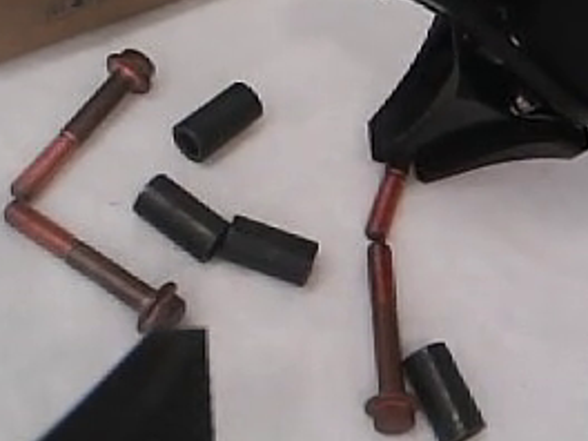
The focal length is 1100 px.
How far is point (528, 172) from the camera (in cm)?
48.3
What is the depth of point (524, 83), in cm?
38.9
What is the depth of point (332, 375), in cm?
40.8
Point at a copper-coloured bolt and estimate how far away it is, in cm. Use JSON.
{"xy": [132, 70], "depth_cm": 43.9}
